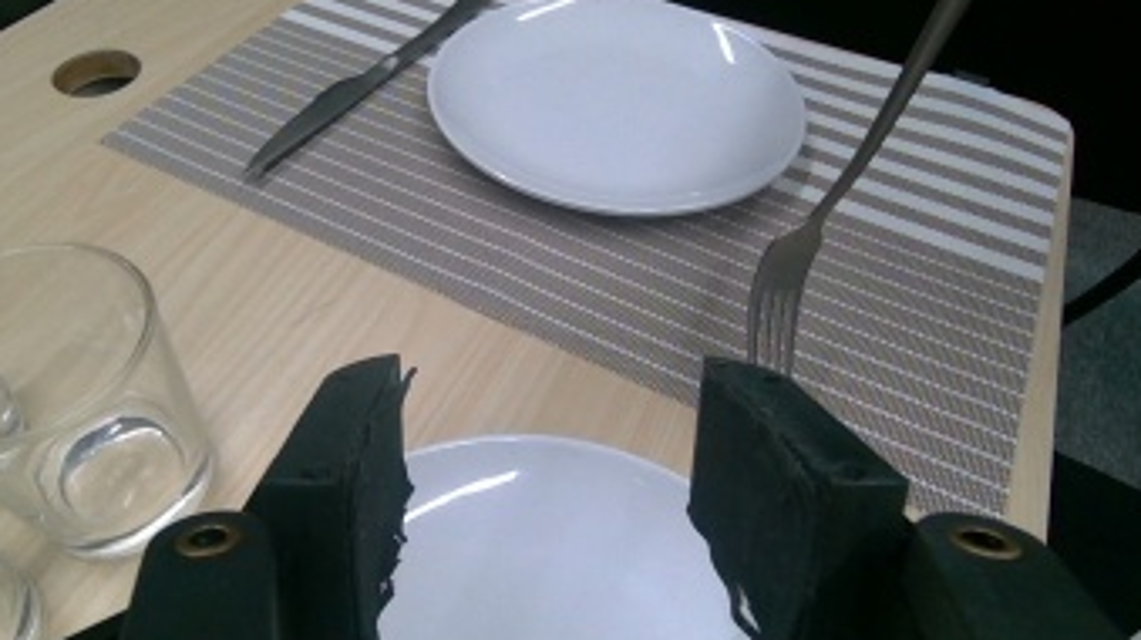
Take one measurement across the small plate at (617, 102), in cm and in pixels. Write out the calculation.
Real span: about 20.2 cm
Edge pixels: (429, 66), (801, 140)
Span in pixels = sqrt((801 - 429)^2 + (140 - 66)^2) = 379 px
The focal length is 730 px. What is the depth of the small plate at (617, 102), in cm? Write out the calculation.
Depth = focal length * real span / span in pixels = 730 * 20.2 / 379 = 38.9 cm
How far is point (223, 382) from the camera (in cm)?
29.8
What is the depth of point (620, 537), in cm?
25.1
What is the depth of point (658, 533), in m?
0.249
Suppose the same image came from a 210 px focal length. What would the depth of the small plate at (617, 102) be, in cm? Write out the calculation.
Depth = focal length * real span / span in pixels = 210 * 20.2 / 379 = 11.2 cm
